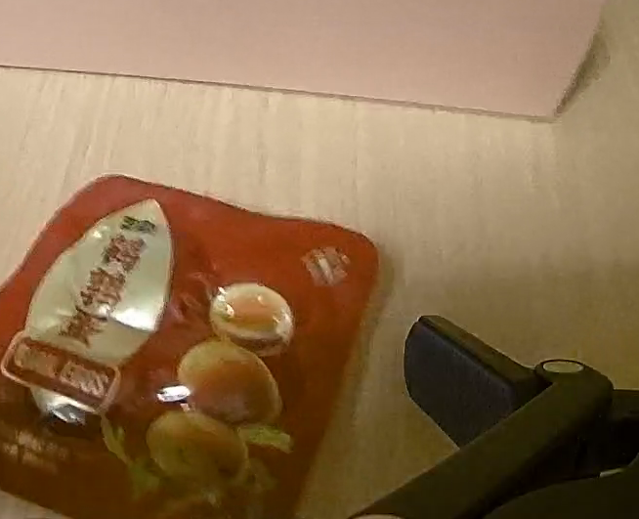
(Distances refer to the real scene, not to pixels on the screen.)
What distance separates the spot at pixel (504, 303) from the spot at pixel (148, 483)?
95 mm

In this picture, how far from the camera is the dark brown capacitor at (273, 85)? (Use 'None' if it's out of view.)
None

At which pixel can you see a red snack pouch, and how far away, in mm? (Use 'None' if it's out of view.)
(171, 350), 140 mm

